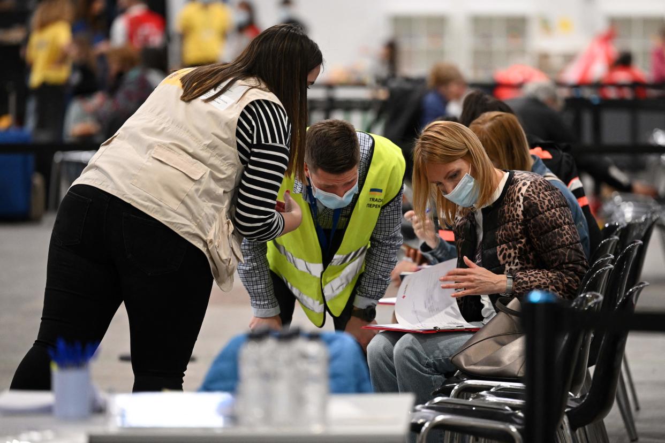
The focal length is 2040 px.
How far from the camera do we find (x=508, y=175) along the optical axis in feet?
20.7

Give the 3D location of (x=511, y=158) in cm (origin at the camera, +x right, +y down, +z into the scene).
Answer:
(63, -22, 721)

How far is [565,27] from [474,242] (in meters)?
30.1

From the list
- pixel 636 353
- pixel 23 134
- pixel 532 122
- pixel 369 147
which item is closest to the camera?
pixel 369 147

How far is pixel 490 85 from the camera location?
2050 cm

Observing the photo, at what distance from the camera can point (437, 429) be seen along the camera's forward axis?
19.8ft

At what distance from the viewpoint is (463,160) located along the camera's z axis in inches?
245

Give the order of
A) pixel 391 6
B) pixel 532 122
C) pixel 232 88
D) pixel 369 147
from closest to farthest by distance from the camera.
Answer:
pixel 232 88 → pixel 369 147 → pixel 532 122 → pixel 391 6

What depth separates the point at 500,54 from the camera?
36281 mm

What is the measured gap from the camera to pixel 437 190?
259 inches

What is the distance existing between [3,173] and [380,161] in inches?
541

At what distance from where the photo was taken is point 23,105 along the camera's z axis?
22.5 m

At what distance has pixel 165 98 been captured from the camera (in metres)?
5.50

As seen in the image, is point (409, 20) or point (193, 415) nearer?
point (193, 415)

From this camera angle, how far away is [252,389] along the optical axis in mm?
3467

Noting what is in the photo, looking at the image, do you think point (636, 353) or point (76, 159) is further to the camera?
point (76, 159)

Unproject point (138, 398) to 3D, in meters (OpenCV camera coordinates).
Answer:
(-0.37, 0.34, 3.93)

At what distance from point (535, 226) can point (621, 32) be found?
30.6 metres

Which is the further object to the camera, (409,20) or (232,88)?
(409,20)

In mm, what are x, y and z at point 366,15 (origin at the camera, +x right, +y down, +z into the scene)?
(614, -3720, 36844)

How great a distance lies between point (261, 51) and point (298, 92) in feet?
0.56

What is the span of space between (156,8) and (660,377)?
26187 millimetres

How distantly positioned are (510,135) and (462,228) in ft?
2.73
